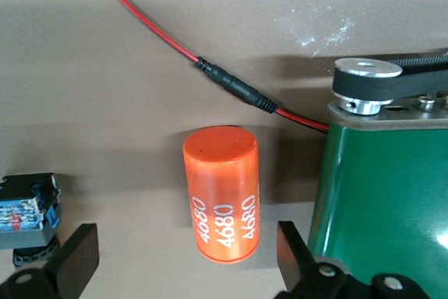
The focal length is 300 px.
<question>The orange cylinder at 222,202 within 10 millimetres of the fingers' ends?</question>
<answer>No.</answer>
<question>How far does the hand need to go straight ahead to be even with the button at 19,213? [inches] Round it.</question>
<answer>1 inch.</answer>
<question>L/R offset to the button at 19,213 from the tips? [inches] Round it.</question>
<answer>4 inches left.</answer>
